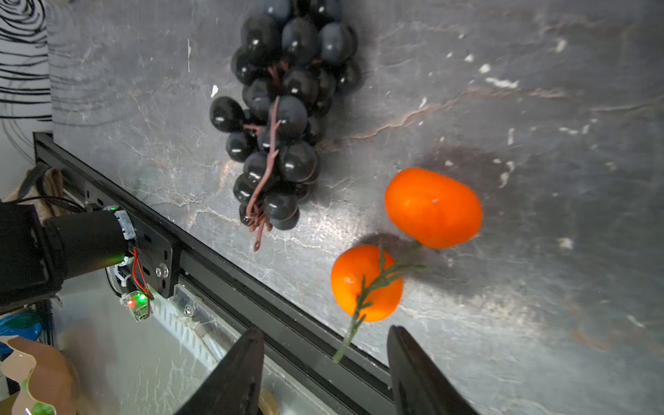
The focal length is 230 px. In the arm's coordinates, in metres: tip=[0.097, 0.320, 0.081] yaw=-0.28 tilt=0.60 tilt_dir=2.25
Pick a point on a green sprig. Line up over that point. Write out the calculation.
Green sprig: at (381, 280)
Spot straight below the gripper: (354, 298)
Offset right in the picture ≈ 0.013 m
Offset up in the picture ≈ 0.011 m
Picture right, in the arm's axes = (cos(yaw), sin(yaw)) = (cos(-0.28), sin(-0.28)) = (0.961, -0.276)
Picture up, in the arm's axes = (-sin(yaw), cos(yaw)) = (0.276, 0.961)
Move = offset right × picture right + offset up × picture up = 0.013 × (0.961, -0.276) + 0.011 × (0.276, 0.961) = (0.016, 0.007) m
Target = tip + move = (0.097, 0.320) + (0.016, 0.007) = (0.113, 0.327) m
Distance to move = √(0.016² + 0.007²) = 0.017 m
Lined up to begin with (within 0.02 m)? 0.017 < 0.02, so yes
